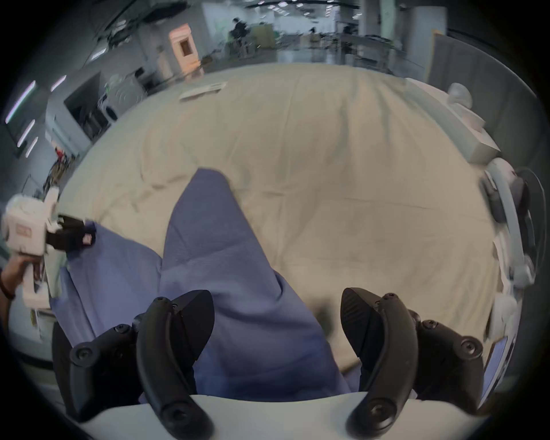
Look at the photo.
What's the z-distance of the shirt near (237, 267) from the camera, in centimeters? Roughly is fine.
12 cm from the camera.
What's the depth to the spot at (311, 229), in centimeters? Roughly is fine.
It's about 14 cm away.
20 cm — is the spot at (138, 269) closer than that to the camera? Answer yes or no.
yes
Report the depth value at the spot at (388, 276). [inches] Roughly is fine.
Its depth is about 4 in.
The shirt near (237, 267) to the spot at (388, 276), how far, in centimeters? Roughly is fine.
Straight line: 12 cm.
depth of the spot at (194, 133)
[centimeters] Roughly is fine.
It's roughly 23 cm from the lens.
